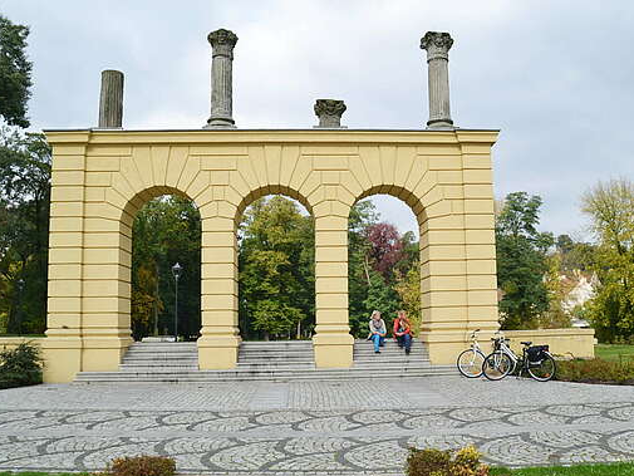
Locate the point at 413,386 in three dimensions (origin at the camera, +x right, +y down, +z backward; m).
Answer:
(2.32, 3.55, -15.10)

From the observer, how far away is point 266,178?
1946 centimetres

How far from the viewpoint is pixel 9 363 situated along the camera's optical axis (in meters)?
17.3

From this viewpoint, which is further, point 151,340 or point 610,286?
point 610,286

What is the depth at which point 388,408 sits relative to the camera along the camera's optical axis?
36.9 feet

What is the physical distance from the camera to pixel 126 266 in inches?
778

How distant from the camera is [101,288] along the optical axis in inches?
747

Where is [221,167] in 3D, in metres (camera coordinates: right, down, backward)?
(-2.90, -2.14, -19.51)

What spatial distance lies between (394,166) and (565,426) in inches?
460

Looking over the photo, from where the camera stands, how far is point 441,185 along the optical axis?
64.0 ft

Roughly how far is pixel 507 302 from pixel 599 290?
7811 millimetres

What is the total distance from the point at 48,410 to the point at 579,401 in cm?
987

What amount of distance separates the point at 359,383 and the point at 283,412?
5.29 metres

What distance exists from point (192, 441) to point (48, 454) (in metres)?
1.76

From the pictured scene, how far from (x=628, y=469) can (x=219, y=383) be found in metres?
12.0

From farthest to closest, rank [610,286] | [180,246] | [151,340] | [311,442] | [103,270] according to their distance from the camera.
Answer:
[180,246]
[610,286]
[151,340]
[103,270]
[311,442]

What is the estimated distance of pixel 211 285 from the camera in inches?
744

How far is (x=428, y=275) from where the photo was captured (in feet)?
63.0

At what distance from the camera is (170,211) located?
155 feet

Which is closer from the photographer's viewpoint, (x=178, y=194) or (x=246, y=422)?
(x=246, y=422)

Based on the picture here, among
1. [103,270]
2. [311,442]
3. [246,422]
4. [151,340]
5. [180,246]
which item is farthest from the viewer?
[180,246]

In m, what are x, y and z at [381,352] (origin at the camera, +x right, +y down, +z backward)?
(1.94, 3.45, -19.07)

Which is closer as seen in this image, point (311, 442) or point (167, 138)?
point (311, 442)
